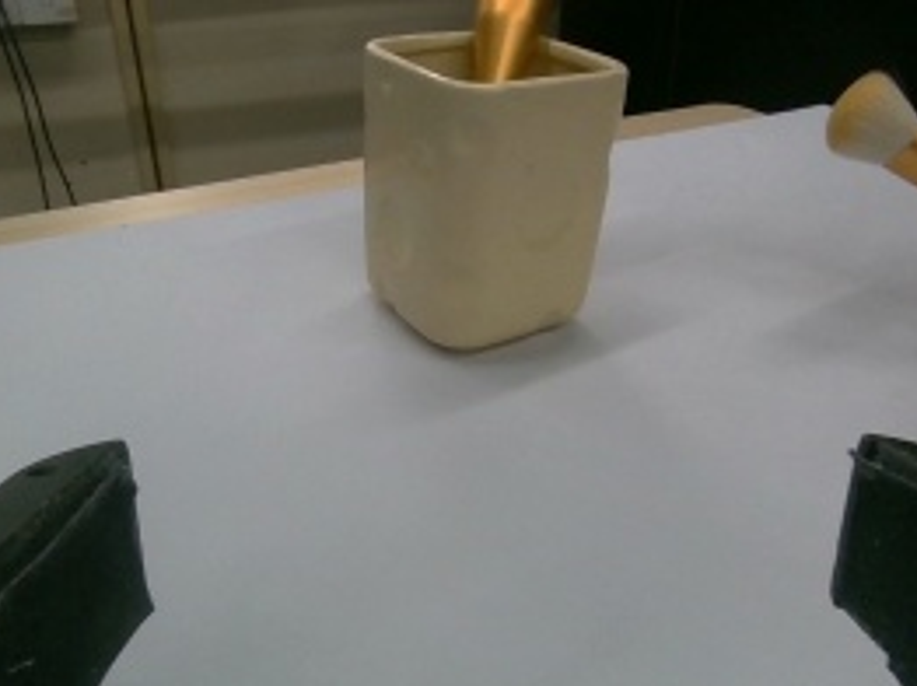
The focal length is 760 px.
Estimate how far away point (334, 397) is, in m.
0.293
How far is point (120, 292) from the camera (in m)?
0.355
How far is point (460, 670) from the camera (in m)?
0.199
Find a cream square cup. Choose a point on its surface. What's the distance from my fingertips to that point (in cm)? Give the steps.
Where the fingertips would meet: at (479, 470), depth: about 11.4 cm
Cream square cup: at (488, 152), depth: about 26.2 cm
Forward = object depth - fingertip depth = 26.2 - 11.4 = 14.8 cm
Right of the fingertips: about 1.6 cm
Down from the fingertips: about -10.0 cm
Total distance = sqrt(forward^2 + right^2 + down^2) = sqrt(14.8^2 + 1.6^2 + (-10.0)^2) = 17.9 cm
